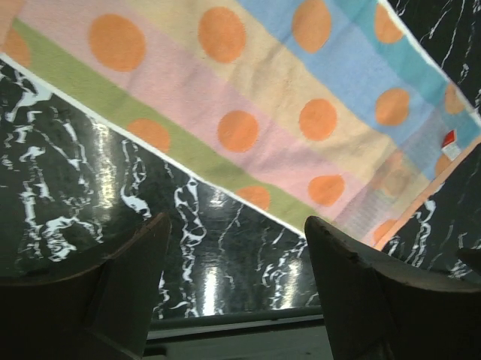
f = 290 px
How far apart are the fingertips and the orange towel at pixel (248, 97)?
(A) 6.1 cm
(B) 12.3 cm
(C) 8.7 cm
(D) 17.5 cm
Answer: (D) 17.5 cm
